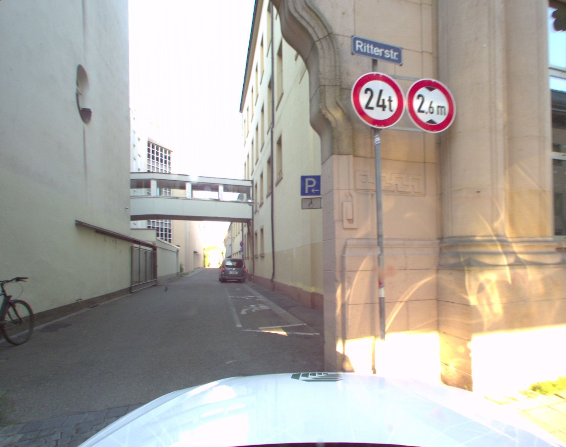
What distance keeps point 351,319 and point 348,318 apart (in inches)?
1.4

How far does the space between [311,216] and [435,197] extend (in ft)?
16.0

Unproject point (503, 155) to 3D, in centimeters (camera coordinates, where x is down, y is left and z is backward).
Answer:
(-81, -266, -356)

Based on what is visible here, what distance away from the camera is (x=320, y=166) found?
381cm

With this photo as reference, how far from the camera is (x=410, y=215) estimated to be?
3.58 m

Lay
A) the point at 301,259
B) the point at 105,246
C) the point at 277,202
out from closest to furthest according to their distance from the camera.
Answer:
the point at 301,259 < the point at 105,246 < the point at 277,202

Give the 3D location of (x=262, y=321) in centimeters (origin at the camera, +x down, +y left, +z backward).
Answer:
(207, 45, -644)

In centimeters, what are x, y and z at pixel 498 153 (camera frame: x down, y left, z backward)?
(-83, -258, -355)

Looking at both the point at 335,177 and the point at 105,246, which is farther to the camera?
the point at 105,246

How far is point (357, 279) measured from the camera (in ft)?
10.6

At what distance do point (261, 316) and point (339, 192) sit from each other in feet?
14.7

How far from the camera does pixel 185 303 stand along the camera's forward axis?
9.49 m

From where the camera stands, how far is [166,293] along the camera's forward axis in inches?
505

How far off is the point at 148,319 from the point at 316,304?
3975 millimetres

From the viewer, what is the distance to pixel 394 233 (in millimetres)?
3488

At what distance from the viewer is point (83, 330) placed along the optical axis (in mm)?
5923

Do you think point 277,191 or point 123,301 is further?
point 277,191

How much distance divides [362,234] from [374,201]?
0.40 metres

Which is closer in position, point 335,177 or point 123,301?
point 335,177

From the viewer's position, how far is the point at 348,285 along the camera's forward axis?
3.20m

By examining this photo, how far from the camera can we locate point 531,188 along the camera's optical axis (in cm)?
341

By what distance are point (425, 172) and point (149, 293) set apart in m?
12.3

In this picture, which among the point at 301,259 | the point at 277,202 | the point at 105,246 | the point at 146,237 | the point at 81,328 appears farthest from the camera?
the point at 146,237
